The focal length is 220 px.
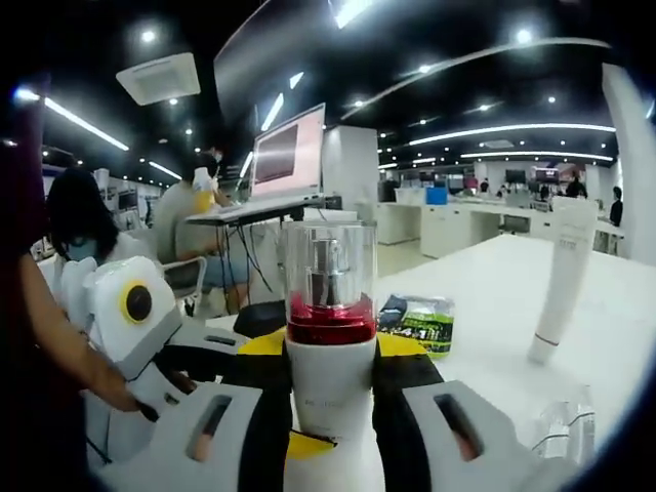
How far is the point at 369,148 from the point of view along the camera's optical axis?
463.3 cm

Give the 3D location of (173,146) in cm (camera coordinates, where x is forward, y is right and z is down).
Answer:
(363.2, -363.6, -217.0)

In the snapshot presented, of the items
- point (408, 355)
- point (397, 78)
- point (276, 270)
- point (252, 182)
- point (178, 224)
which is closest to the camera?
point (408, 355)

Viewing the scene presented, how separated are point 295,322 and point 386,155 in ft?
18.214

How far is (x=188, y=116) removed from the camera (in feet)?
8.743

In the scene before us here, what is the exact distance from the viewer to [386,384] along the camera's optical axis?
0.063 metres

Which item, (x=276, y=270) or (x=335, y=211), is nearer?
(x=276, y=270)

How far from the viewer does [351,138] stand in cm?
448.7

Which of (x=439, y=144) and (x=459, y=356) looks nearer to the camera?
(x=459, y=356)

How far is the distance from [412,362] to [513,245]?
0.841m

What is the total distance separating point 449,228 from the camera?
2.398 metres

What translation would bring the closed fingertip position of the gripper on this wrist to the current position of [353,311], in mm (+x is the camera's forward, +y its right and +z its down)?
(-46, -3, -28)

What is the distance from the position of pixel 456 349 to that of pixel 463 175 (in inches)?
244.69

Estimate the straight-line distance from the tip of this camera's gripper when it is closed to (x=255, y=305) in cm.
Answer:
22.9

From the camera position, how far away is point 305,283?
0.082 meters

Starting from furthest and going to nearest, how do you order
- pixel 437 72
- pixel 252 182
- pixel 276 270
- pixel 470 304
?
pixel 437 72 → pixel 276 270 → pixel 252 182 → pixel 470 304

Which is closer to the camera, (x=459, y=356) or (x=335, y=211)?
(x=459, y=356)

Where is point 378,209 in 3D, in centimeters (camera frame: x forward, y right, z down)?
(360.6, 78.4, -52.9)

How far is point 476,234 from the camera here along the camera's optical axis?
87.88 inches

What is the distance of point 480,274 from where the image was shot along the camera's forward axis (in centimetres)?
42.3

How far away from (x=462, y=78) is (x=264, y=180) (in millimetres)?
3442

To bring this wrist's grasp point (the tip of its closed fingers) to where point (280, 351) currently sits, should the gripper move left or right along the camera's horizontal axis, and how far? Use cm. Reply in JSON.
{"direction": "left", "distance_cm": 3.5}

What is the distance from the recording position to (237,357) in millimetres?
79

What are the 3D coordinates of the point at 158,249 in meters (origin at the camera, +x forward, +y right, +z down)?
(0.897, -0.944, 0.048)

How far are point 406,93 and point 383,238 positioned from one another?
8.654ft

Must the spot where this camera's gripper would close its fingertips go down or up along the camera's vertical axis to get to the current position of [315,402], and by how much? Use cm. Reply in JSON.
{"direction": "down", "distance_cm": 2.0}

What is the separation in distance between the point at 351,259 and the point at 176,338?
0.148 m
